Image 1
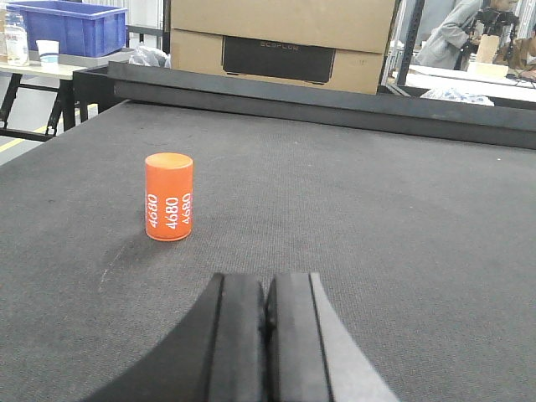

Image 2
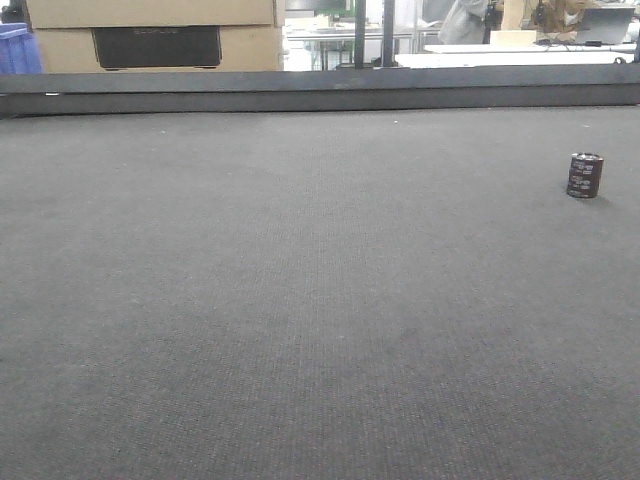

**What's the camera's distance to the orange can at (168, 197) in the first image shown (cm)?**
40 centimeters.

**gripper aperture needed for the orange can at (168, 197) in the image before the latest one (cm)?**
4 centimeters.

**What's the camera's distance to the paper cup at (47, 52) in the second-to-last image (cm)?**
146 centimeters.

